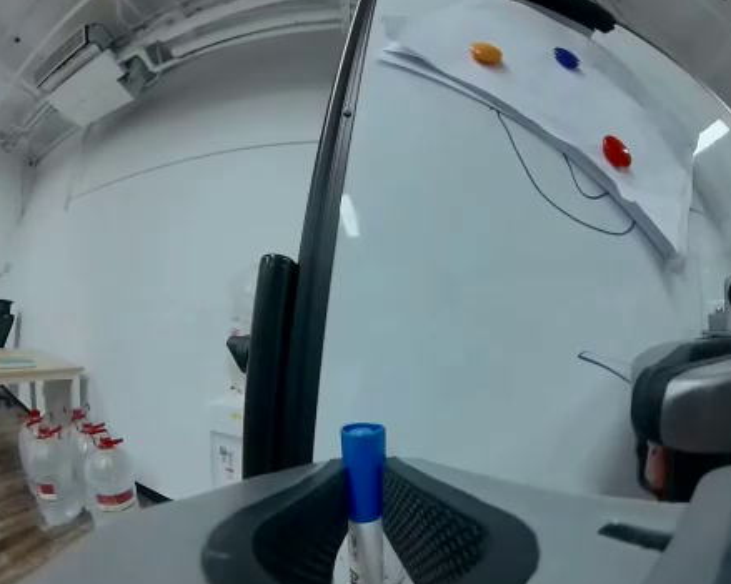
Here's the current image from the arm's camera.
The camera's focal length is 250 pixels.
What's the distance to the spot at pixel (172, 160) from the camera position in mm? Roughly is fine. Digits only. 1393
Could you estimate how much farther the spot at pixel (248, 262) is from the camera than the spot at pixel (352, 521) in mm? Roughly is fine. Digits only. 1023
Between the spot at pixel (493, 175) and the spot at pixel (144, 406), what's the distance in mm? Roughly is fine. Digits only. 1600
